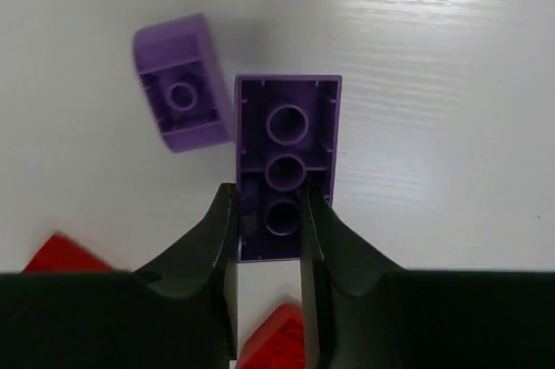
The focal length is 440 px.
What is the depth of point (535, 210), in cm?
23.2
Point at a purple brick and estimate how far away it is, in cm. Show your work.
Location: (287, 134)
Opposite edges: (287, 76), (287, 258)
Size in pixels = 258 - 76 = 182 px
Actual size ≈ 6.0 cm
Distance from the camera = focal length × actual size / size in pixels = 440 × 6.0 / 182 = 14.5 cm
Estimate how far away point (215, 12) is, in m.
0.201
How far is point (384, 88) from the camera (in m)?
0.211
